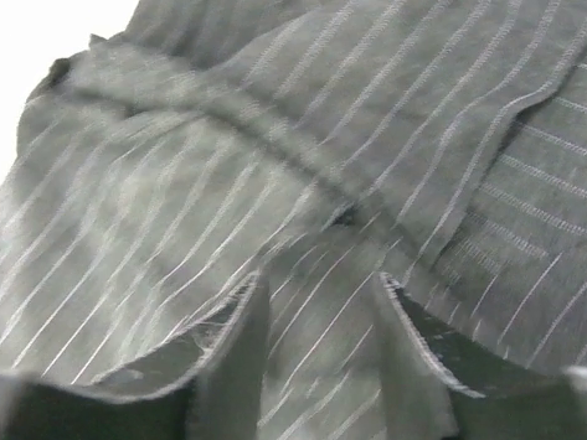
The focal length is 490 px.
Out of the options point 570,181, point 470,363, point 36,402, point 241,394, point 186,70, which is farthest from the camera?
point 186,70

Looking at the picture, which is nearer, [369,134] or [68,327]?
[369,134]

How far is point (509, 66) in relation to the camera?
167 millimetres

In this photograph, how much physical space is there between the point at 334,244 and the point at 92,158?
105 millimetres

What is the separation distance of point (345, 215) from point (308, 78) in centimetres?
5.0

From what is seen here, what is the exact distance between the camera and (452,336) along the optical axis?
9.2cm

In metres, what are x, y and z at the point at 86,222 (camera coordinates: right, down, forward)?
(-0.086, 0.001, 0.206)

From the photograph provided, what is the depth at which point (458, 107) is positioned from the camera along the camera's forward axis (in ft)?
0.559

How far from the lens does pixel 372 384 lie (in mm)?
169

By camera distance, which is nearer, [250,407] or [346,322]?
[250,407]

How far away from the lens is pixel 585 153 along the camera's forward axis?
0.509ft

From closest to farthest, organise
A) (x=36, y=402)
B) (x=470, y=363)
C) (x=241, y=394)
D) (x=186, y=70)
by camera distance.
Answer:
(x=36, y=402)
(x=470, y=363)
(x=241, y=394)
(x=186, y=70)

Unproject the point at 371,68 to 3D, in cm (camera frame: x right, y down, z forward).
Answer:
(2.8, -5.3, 16.8)

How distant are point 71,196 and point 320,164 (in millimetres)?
110

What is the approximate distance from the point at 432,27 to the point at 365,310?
102 millimetres

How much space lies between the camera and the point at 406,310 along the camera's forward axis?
0.357ft

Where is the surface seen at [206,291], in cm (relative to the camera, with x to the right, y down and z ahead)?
(-3.1, 2.6, 17.5)

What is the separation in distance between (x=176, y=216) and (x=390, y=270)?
8.0cm

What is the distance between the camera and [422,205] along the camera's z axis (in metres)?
0.164

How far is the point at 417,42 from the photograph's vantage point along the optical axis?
16.6cm

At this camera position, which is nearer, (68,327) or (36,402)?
(36,402)

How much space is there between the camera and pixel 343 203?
6.36 inches

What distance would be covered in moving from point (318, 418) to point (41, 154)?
0.151 m
